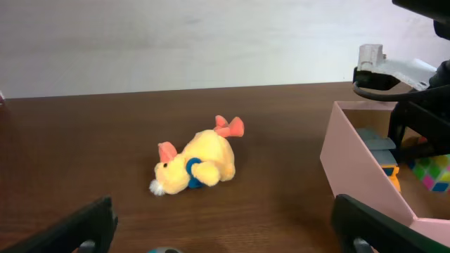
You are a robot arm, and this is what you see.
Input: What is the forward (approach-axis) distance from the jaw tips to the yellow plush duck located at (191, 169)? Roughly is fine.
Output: 17 centimetres
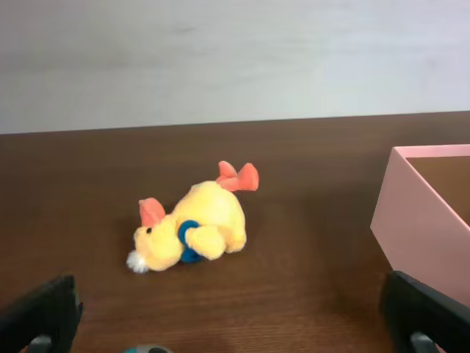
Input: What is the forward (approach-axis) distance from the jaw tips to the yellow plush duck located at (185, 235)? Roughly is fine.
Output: 17 centimetres
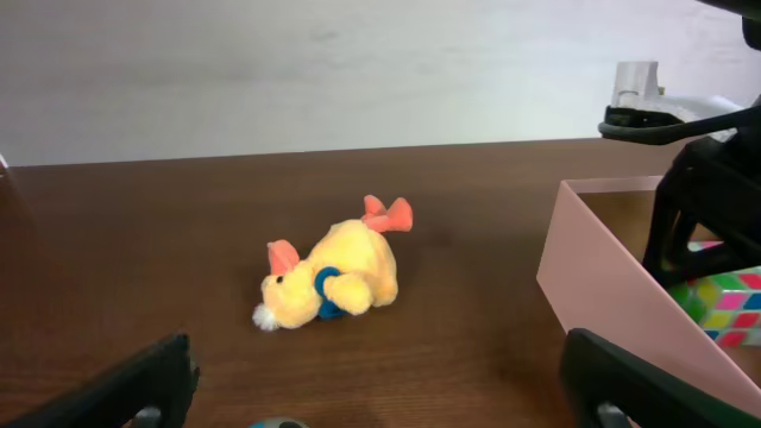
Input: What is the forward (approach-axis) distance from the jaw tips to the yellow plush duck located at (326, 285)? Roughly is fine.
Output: 17 centimetres
